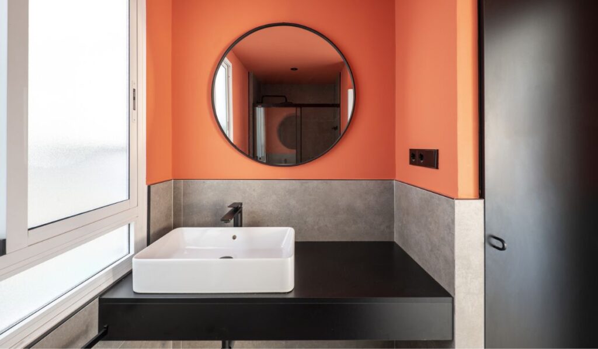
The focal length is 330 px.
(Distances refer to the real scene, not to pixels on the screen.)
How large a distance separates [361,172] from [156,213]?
1141 mm

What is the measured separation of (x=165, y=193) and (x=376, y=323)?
4.14 feet

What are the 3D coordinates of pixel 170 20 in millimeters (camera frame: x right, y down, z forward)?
(-736, -878, 1875)

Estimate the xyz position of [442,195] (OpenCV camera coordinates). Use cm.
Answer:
(55, 8, 126)

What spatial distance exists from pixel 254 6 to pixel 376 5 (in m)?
0.70

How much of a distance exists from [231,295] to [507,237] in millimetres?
1008

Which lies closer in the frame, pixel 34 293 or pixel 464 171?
pixel 34 293

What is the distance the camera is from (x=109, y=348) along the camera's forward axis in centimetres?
128

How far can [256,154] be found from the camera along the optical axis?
1.89 metres

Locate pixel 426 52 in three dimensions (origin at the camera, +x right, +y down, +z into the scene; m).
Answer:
(0.56, -0.53, 1.43)

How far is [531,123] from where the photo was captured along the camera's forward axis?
1.15 metres

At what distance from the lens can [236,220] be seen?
5.80 ft

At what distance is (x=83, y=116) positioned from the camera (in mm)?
1165

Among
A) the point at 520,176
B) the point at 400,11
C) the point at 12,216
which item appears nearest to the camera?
the point at 12,216

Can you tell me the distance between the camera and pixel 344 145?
1.90 meters

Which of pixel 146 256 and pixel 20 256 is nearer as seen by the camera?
pixel 20 256

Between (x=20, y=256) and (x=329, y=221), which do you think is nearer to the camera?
(x=20, y=256)

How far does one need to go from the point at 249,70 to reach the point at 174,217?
3.12 feet

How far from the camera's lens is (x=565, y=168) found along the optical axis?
1173 millimetres

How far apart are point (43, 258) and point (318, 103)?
56.0 inches

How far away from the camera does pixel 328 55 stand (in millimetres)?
1873

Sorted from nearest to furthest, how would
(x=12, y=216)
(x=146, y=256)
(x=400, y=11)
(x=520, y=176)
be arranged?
1. (x=12, y=216)
2. (x=520, y=176)
3. (x=146, y=256)
4. (x=400, y=11)

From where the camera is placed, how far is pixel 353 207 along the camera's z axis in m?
1.89
